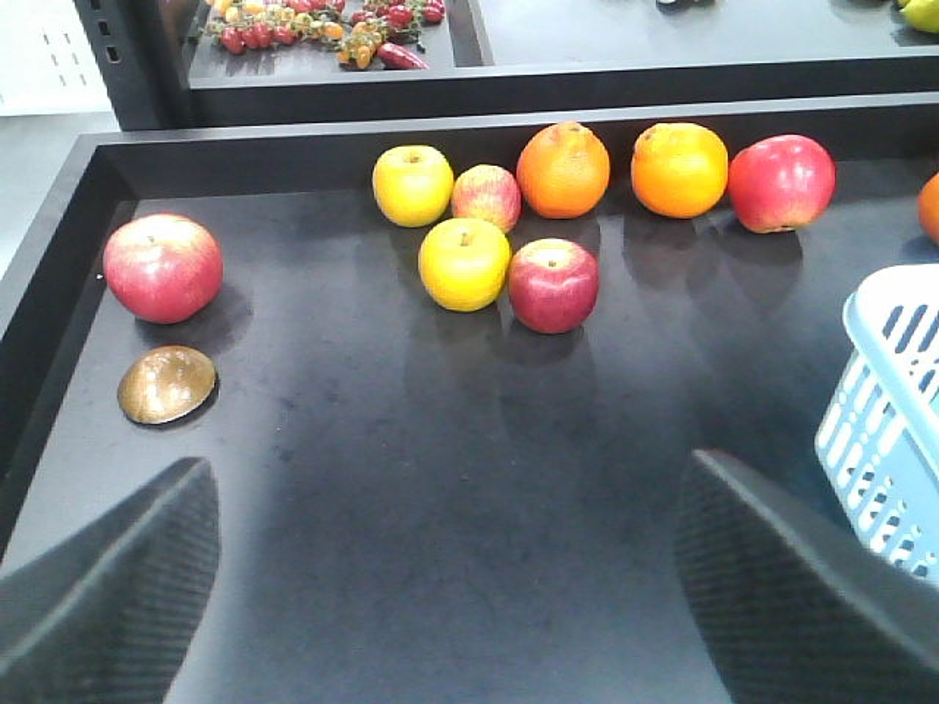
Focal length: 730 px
tool tip to the basket at 878,431, distance please
In m, please. Round it. Answer: Roughly 0.41 metres.
